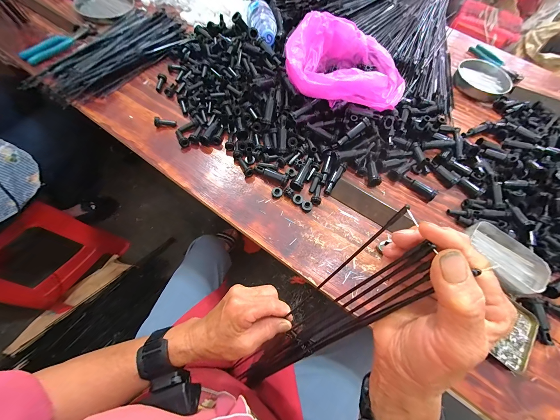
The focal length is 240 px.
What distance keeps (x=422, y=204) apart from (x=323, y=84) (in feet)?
0.921

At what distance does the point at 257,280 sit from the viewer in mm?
1048

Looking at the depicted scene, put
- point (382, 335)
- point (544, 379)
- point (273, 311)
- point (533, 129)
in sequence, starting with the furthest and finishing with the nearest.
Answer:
point (533, 129) > point (544, 379) > point (273, 311) > point (382, 335)

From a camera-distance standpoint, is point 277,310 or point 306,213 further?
point 306,213

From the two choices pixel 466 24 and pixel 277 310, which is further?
pixel 466 24

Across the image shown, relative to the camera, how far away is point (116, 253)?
1046 mm

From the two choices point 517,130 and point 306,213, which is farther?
point 517,130

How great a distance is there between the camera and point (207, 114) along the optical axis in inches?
19.02

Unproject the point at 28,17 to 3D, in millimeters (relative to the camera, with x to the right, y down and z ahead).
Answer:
(-616, -471, 588)

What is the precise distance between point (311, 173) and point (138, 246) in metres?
1.022

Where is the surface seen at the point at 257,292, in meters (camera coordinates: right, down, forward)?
(-0.028, 0.104, 0.301)

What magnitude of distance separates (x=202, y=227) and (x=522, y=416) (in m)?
1.138

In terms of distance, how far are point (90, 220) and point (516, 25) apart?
7.250ft

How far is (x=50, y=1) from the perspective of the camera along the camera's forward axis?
602mm

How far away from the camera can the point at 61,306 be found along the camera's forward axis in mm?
950

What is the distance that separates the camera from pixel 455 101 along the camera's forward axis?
0.582 metres

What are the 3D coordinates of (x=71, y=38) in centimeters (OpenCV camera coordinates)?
(-47.1, -38.7, 54.1)

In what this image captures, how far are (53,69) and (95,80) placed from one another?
0.096 m

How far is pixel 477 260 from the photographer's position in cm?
15.3

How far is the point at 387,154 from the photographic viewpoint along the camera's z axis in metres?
0.464

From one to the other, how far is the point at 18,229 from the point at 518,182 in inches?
46.76

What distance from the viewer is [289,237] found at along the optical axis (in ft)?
1.294

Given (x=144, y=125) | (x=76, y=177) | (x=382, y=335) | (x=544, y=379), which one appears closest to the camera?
(x=382, y=335)
